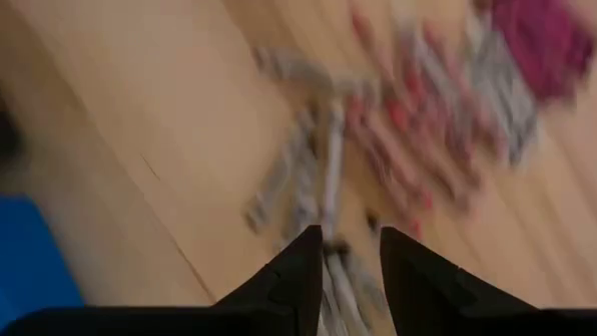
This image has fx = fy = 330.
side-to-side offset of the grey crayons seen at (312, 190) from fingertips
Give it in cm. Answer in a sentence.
The lateral move that lines the hand up with the grey crayons seen at (312, 190) is 1.7 cm left.

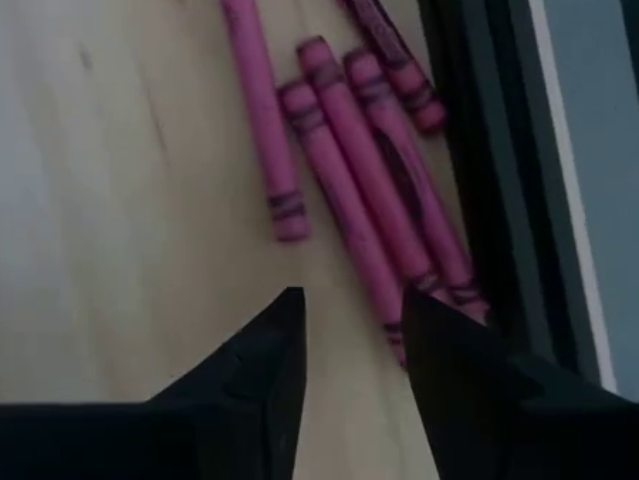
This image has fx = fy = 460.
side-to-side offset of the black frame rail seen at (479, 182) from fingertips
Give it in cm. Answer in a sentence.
The lateral move that lines the hand up with the black frame rail seen at (479, 182) is 3.4 cm right.

